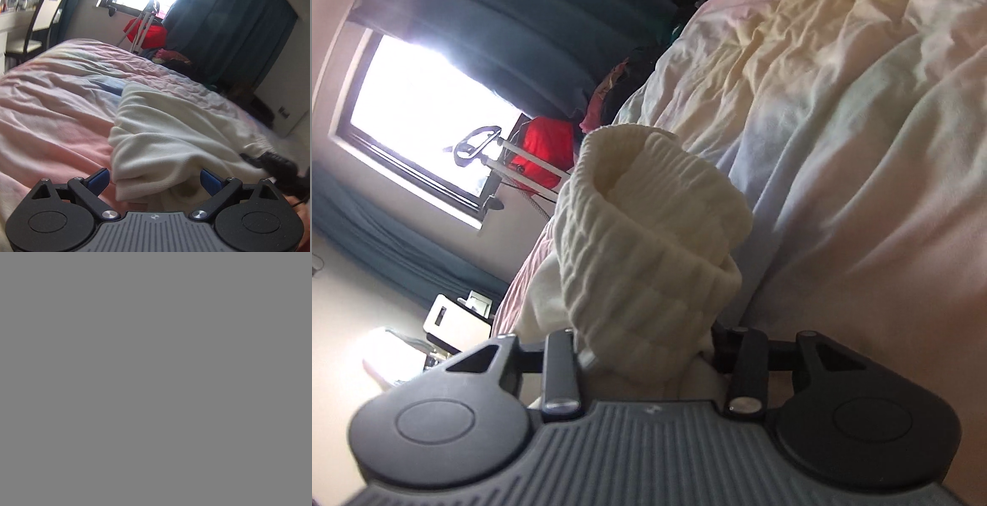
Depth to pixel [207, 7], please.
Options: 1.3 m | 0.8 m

1.3 m

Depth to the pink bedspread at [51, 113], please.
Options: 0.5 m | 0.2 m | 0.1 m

0.2 m

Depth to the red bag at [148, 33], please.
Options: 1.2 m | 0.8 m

1.2 m

